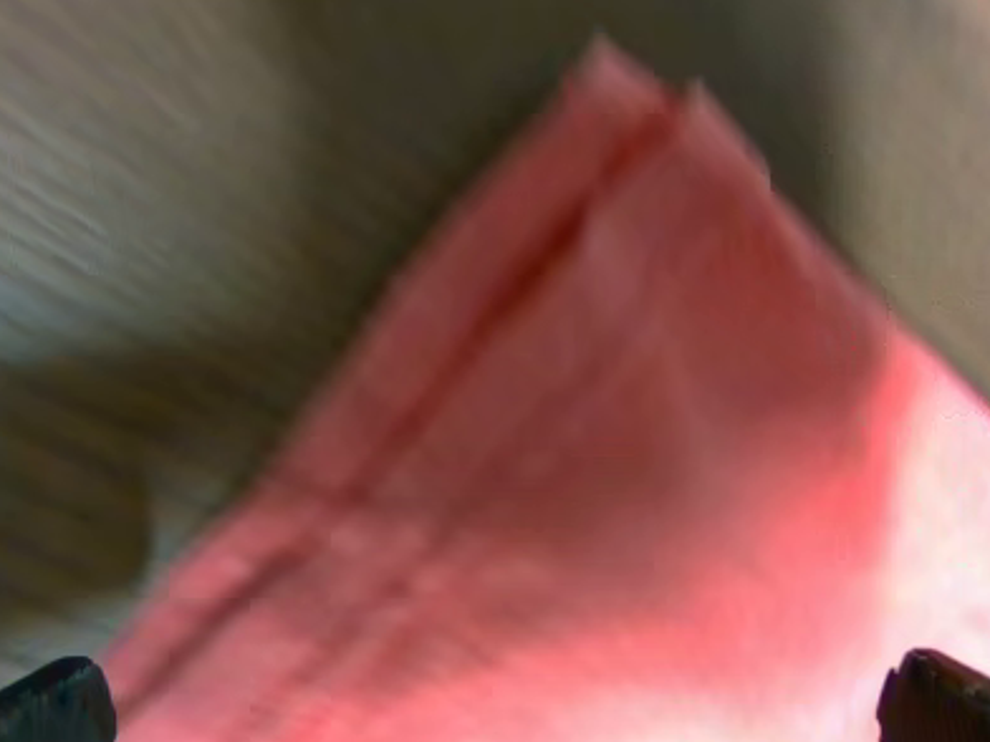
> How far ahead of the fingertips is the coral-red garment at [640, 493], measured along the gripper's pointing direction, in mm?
~50 millimetres
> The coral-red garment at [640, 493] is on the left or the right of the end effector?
right
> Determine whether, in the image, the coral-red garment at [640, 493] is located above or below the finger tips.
above
